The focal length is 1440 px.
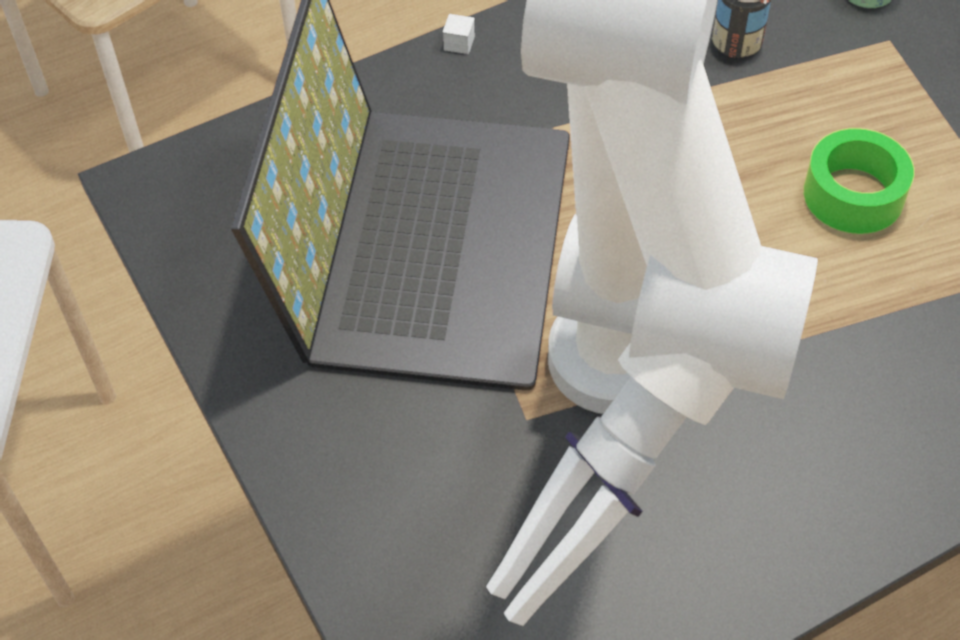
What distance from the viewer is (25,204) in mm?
2778

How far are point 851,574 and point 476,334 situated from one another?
0.44m

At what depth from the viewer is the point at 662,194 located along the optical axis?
3.067ft

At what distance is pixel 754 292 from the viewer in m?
0.95

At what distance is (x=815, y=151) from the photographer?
61.61 inches

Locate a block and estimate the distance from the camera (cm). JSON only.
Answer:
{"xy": [458, 34], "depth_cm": 170.5}

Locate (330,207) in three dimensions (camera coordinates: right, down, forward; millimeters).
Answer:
(-158, -119, 1523)

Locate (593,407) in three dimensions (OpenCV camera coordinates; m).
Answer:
(0.113, 0.087, 1.425)

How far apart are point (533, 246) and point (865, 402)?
0.38 metres

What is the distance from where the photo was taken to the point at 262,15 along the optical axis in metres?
3.07

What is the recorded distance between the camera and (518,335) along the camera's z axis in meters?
1.48

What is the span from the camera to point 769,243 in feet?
5.10

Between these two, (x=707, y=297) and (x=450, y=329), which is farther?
(x=450, y=329)

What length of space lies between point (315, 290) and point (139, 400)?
1.14m

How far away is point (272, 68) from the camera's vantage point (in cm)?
297.9

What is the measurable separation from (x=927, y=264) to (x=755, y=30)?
34.9cm

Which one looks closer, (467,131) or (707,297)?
(707,297)
